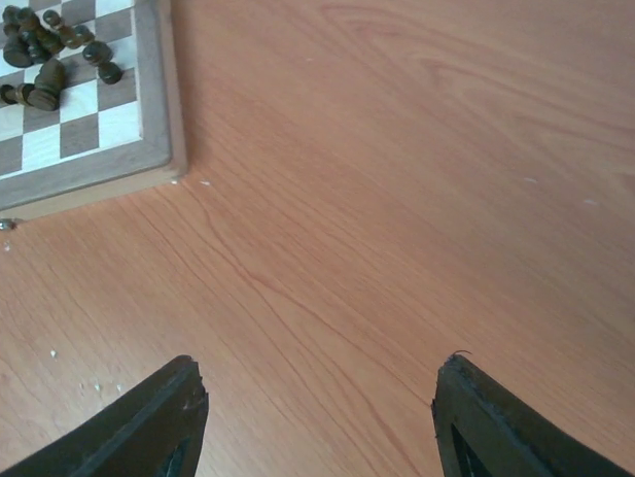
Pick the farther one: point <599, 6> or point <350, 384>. point <599, 6>
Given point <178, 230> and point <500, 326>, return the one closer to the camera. point <500, 326>
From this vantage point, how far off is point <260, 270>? 0.259 meters
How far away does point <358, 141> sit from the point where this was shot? 0.273 meters
